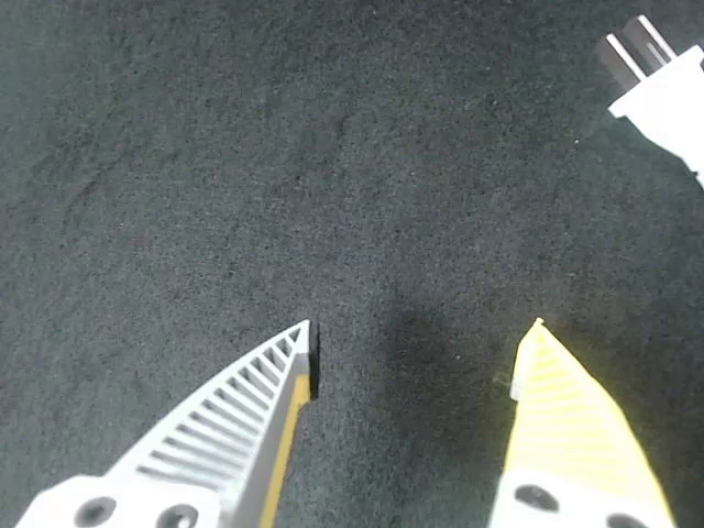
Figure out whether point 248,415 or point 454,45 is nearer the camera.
That's point 248,415.
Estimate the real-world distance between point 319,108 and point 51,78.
They're about 10.9cm apart.
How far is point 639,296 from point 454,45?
About 9.0cm apart.
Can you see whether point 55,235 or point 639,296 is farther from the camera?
I'd go with point 55,235.
